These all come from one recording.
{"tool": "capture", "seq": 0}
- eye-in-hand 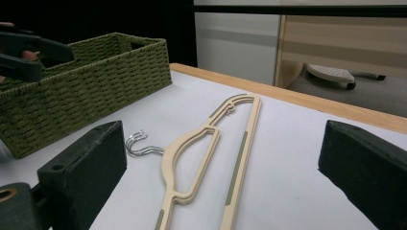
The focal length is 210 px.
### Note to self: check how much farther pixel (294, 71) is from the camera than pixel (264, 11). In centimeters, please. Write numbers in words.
Seventy-one centimetres

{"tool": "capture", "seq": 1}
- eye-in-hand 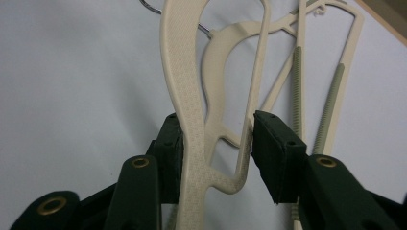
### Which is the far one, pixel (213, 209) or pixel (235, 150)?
Pixel (235, 150)

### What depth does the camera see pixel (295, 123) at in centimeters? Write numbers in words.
Sixteen centimetres

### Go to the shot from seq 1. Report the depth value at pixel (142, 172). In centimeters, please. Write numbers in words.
Six centimetres

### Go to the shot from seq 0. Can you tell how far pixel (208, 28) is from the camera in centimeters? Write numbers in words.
One hundred sixty-seven centimetres

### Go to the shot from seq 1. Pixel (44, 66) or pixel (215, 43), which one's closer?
Pixel (44, 66)

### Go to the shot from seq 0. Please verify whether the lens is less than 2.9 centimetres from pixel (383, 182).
No

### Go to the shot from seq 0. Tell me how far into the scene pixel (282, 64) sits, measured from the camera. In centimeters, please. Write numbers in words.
One hundred fifty-five centimetres

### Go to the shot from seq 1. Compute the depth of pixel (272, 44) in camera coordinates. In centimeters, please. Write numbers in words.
Twenty centimetres

